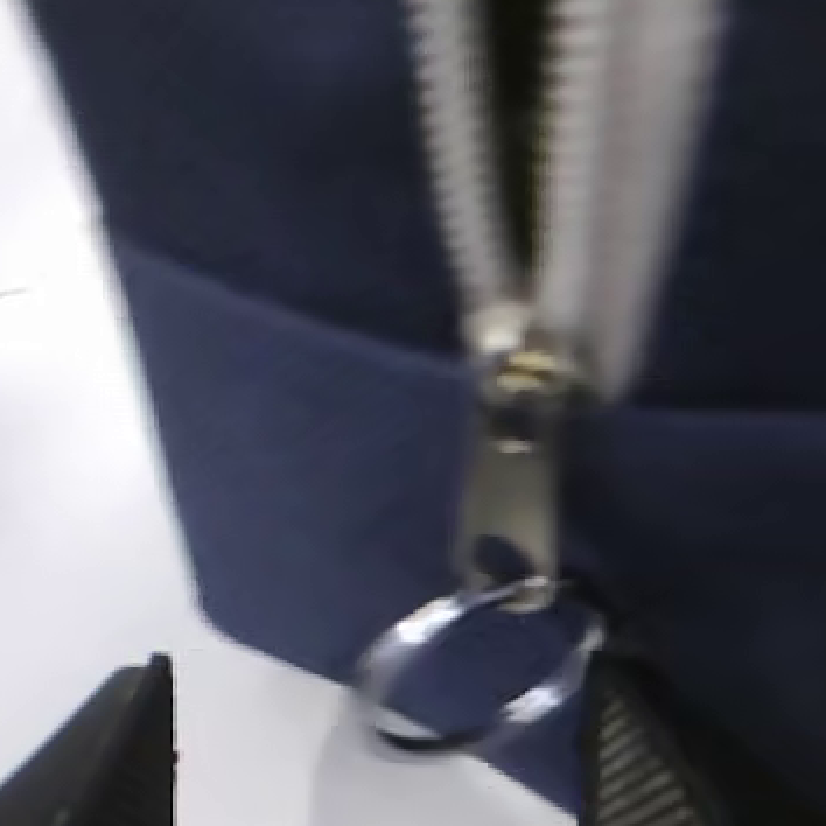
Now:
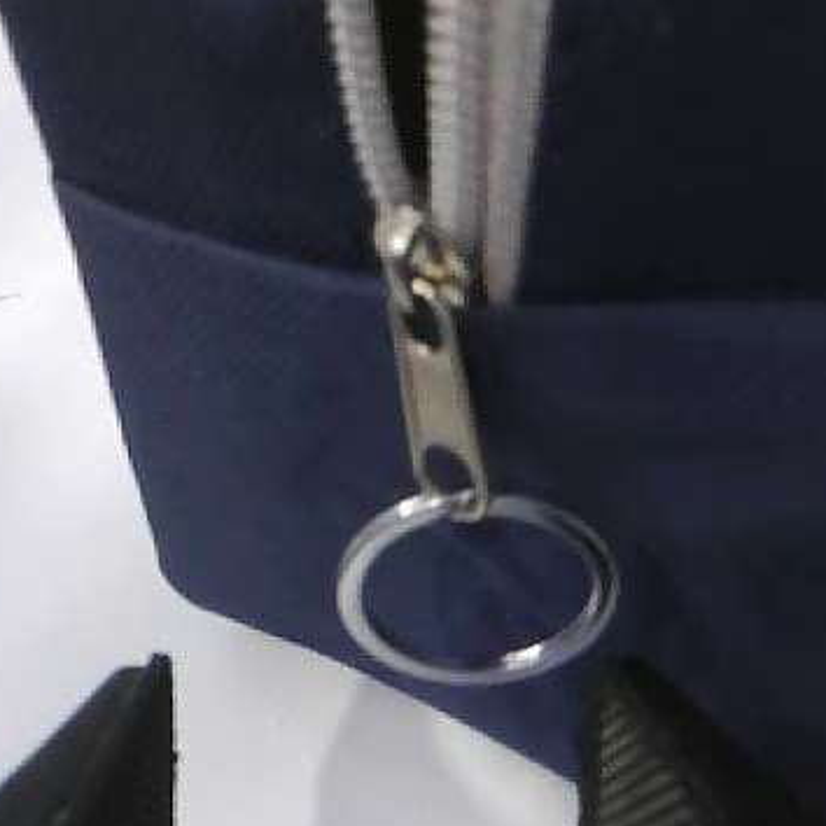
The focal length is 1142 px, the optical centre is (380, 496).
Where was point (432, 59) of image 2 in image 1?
[559, 151]
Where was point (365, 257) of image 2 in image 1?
[450, 343]
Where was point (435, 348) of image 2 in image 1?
[525, 443]
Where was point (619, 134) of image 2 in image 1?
[768, 242]
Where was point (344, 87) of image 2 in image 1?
[444, 171]
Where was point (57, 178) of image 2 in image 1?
[107, 225]
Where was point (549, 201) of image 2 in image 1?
[676, 306]
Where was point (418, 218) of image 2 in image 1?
[528, 312]
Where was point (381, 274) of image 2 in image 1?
[468, 359]
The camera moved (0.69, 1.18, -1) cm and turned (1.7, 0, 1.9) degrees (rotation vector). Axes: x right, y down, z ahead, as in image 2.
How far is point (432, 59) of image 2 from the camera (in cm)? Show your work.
In image 1: (559, 151)
Lens distortion: small
Corrected for the turn = (559, 151) rotated by (-1.7, 0, -1.9) degrees = (547, 182)
Shift in y = 182 - 59 = 123 px
Pixels from centre = 182 - 496 = -314 px
Depth = (focal length * move down - pixels from centre * move ahead) / shift = (1142 * 1.18 - (-314) * (-1)) / 123 = (1347.56 - 314) / 123 = 1033.56 / 123 = 8.4 cm
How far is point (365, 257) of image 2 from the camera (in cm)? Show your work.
In image 1: (450, 343)
Lens distortion: small
Corrected for the turn = (450, 343) rotated by (-1.7, 0, -1.9) degrees = (445, 375)
Shift in y = 375 - 257 = 118 px
Pixels from centre = 375 - 496 = -121 px
Depth = (focal length * move down - pixels from centre * move ahead) / shift = (1142 * 1.18 - (-121) * (-1)) / 118 = (1347.56 - 121) / 118 = 1226.56 / 118 = 10.4 cm
